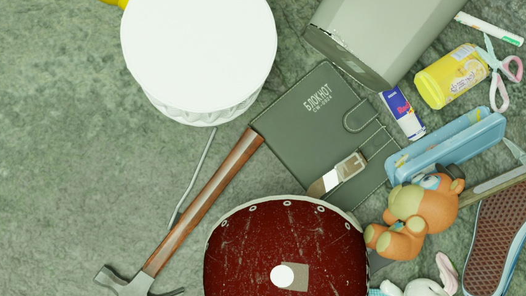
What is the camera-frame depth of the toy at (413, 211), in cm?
80.8
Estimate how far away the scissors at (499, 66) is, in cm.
87.9
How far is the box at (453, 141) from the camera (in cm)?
89.2
